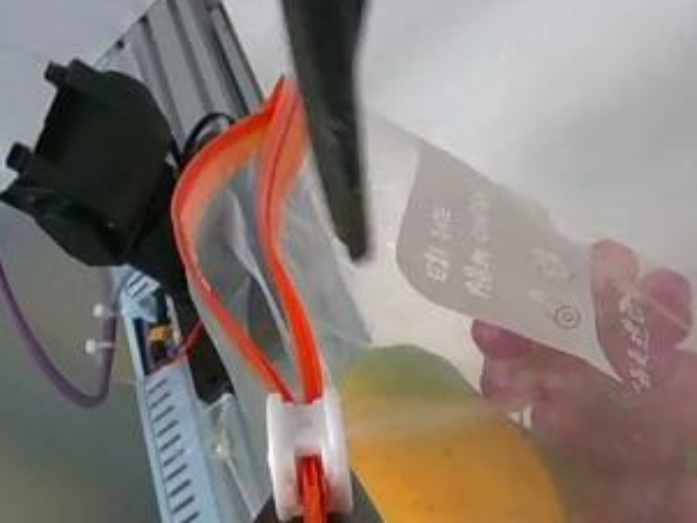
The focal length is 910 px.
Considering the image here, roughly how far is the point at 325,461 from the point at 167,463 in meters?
0.401

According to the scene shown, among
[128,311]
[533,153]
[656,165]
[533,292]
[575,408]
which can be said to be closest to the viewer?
[533,292]

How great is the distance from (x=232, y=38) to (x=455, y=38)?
0.752 ft

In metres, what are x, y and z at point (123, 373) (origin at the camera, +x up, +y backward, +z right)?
(-0.071, -0.562, -0.141)

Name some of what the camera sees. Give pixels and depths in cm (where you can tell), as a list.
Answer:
- grapes (684,457): 28.8 cm
- zipper (237,260)

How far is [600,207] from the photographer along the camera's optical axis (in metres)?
0.418

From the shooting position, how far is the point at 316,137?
122mm

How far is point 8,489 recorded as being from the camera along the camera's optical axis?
55.0cm

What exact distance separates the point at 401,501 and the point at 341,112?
0.445 feet

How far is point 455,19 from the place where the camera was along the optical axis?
54.1cm

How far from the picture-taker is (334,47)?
0.117 m

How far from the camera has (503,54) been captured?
50.3cm

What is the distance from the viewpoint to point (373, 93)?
55.7cm

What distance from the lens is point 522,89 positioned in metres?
0.482

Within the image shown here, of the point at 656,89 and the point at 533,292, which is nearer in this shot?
the point at 533,292

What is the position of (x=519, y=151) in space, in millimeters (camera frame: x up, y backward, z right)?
(53, -464, 85)

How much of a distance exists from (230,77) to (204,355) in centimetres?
24.1

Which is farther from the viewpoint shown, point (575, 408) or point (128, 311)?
point (128, 311)
